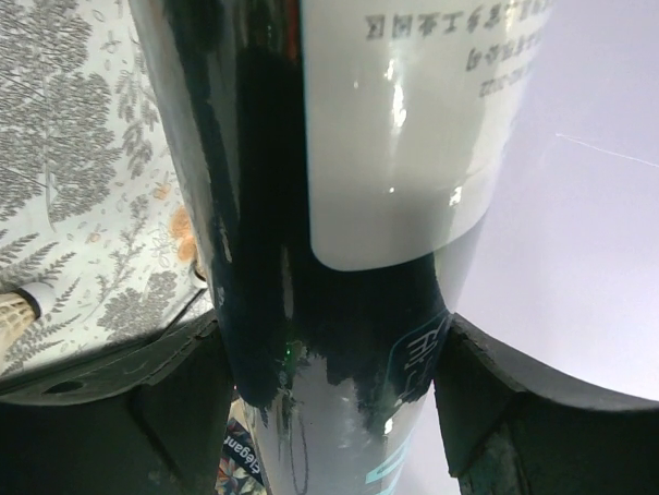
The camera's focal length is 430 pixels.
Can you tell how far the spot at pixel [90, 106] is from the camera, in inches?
11.2 in
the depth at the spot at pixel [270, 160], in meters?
0.062 m
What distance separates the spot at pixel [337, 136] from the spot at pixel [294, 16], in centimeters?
1.6 cm
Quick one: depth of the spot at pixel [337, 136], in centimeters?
5.9 cm
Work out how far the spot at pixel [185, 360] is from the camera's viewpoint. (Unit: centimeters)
9.2 cm
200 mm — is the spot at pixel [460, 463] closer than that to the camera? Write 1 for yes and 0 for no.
1
